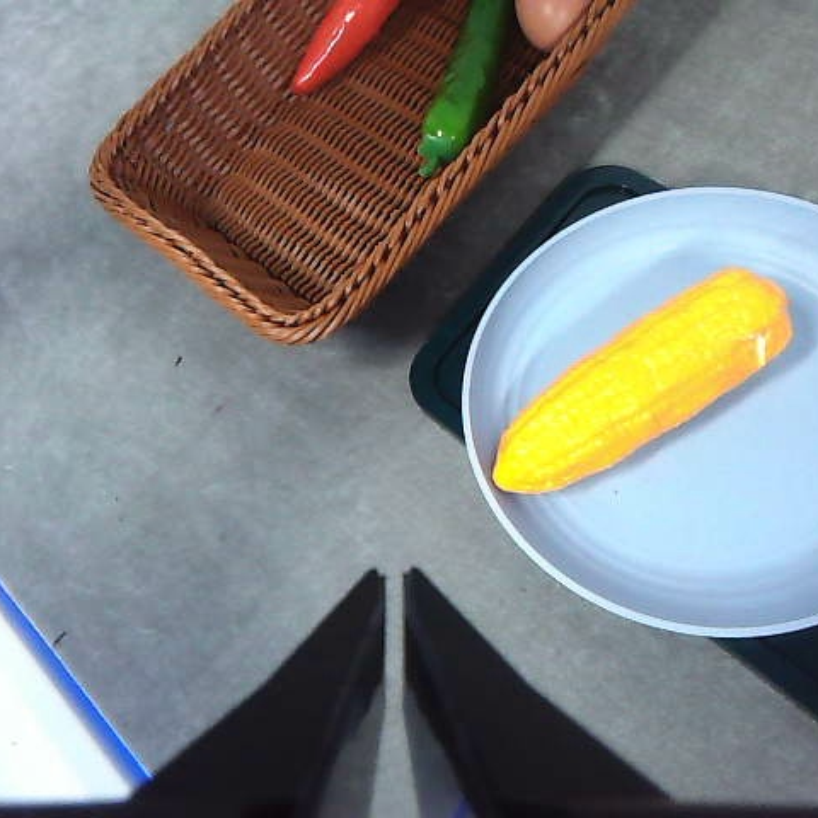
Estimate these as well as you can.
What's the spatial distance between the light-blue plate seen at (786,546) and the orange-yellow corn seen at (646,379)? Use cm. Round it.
9
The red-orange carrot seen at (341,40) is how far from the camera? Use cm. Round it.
44
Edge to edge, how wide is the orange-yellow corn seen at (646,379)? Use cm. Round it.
4
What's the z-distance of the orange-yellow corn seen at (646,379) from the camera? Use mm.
305
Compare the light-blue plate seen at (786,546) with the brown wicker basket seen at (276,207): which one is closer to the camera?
light-blue plate
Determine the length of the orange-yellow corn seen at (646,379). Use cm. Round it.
14
